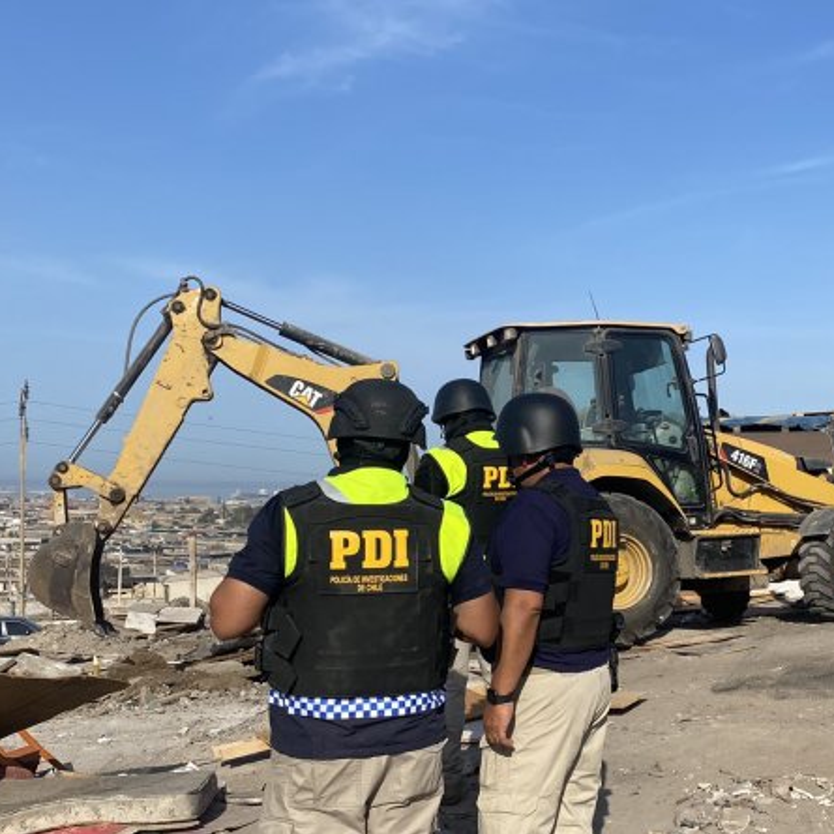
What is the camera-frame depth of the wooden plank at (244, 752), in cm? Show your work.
Edge pixels: (213, 757), (269, 745)
Real size across the line of sight: about 32.2 cm
Size in the image = sqrt((269 - 213)^2 + (757 - 745)^2) = 57 px
Focal length: about 1250 px
Distance = focal length * real size / size in the image = 1250 * 32.2 / 57 = 706.1 cm
